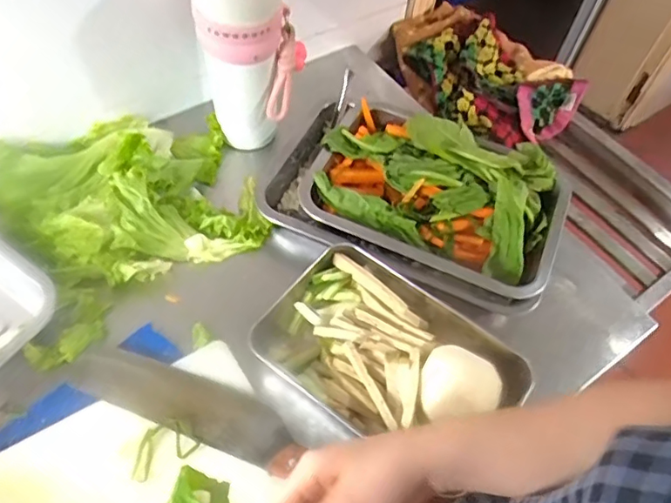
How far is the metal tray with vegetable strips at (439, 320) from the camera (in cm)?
49.5
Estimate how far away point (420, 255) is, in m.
0.554
